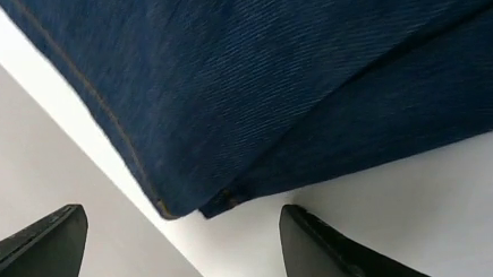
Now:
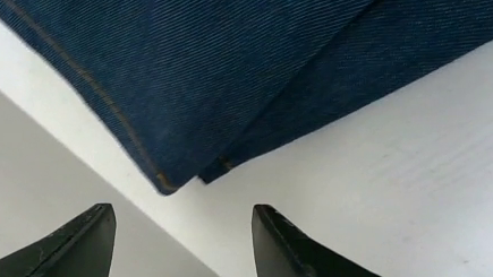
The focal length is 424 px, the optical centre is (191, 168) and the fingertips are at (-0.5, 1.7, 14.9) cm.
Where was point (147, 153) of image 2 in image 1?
[149, 178]
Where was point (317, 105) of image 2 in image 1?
[330, 154]
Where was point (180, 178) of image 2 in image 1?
[181, 209]
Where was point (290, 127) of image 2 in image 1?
[299, 171]
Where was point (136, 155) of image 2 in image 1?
[138, 178]
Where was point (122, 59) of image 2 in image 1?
[126, 78]
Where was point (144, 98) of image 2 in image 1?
[146, 121]
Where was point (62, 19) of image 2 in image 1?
[69, 28]
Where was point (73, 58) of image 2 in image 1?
[79, 69]
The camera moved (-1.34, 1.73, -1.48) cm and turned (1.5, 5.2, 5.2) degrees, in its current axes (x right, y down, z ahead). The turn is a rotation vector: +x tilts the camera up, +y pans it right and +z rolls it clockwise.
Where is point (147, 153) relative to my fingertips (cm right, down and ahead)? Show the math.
Same point in image 1: (149, 178)
Lens distortion: small
With the camera's turn undone = (149, 178) rotated by (-1.5, -5.2, -5.2) degrees = (111, 195)
Shift in y = 195 - 153 = 42 px
Pixels from centre = 195 - 168 = 27 px
Depth = (focal length · move down - pixels from centre · move ahead) / shift = (424 · 1.73 - 27 · (-1.48)) / 42 = (733.52 - (-39.96)) / 42 = 773.48 / 42 = 18.4 cm
Right of the camera = (x - centre x) · depth / focal length = (147 - 191) · 18.4 / 424 = -1.9 cm
Down from the camera = (y - centre y) · depth / focal length = (153 - 168) · 18.4 / 424 = -0.7 cm
From the fingertips = (right, down, depth) - fingertips = (-1.9, -0.7, 18.4) - (-0.5, 1.7, 14.9) = (-1.4, -2.4, 3.5) cm
Would the fingertips close on that exact spot? no
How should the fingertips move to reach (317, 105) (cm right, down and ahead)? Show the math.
Same point in image 1: (330, 154)
Lens distortion: small
With the camera's turn undone = (330, 154) rotated by (-1.5, -5.2, -5.2) degrees = (287, 155)
Shift in y = 155 - 105 = 50 px
Pixels from centre = 155 - 168 = -13 px
Depth = (focal length · move down - pixels from centre · move ahead) / shift = (424 · 1.73 - (-13) · (-1.48)) / 50 = (733.52 - 19.24) / 50 = 714.28 / 50 = 14.3 cm
Right of the camera = (x - centre x) · depth / focal length = (317 - 191) · 14.3 / 424 = 4.2 cm
Down from the camera = (y - centre y) · depth / focal length = (105 - 168) · 14.3 / 424 = -2.1 cm
From the fingertips = (right, down, depth) - fingertips = (4.2, -2.1, 14.3) - (-0.5, 1.7, 14.9) = (4.7, -3.8, -0.6) cm
Would the fingertips close on that exact spot? no
